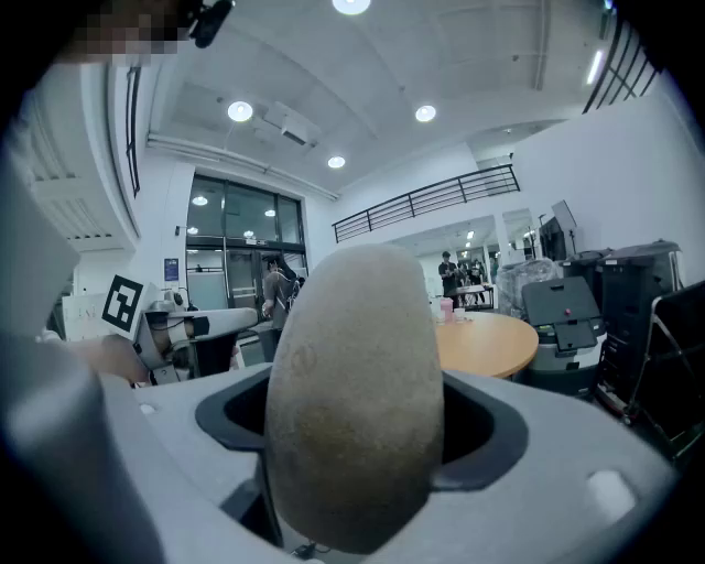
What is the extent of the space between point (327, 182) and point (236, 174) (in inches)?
128.36

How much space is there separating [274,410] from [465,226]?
5.53 metres

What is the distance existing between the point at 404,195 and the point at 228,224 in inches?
200.06

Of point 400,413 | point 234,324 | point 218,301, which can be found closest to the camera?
point 400,413

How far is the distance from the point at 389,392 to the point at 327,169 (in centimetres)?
657.9

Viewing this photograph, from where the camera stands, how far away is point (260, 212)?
14.394 ft

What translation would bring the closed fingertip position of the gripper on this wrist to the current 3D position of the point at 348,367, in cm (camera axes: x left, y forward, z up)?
(-0.4, -2.4, 0.9)

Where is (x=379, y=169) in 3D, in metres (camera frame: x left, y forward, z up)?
(-0.875, 5.176, 4.019)

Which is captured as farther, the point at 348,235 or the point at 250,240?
the point at 348,235

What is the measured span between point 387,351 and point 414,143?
6552 millimetres

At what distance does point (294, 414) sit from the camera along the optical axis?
79 mm

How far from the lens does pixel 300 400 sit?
8.1 centimetres

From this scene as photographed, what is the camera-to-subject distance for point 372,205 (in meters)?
5.36

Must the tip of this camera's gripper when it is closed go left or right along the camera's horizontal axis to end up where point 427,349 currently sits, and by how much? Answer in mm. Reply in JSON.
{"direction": "right", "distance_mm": 49}

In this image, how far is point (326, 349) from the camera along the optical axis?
0.281 ft

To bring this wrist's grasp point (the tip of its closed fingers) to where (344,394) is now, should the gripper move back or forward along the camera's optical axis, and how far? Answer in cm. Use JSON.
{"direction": "back", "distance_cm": 2.8}

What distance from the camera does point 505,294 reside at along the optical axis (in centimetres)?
136.0

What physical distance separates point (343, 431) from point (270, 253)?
16.386 feet

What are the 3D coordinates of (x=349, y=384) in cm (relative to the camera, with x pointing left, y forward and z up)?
(0.3, 8.0, -5.4)

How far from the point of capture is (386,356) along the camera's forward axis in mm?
83

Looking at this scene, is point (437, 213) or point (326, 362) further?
point (437, 213)

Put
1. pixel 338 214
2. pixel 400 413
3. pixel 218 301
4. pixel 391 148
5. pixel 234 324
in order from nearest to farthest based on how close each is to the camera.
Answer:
pixel 400 413 < pixel 234 324 < pixel 218 301 < pixel 391 148 < pixel 338 214

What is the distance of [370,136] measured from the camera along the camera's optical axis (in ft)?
13.64

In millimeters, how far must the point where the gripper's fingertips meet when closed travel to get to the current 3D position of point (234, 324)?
149

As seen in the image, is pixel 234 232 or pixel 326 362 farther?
pixel 234 232

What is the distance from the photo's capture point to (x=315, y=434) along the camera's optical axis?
0.07m

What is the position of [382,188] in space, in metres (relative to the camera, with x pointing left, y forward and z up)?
(-0.950, 5.149, 3.178)
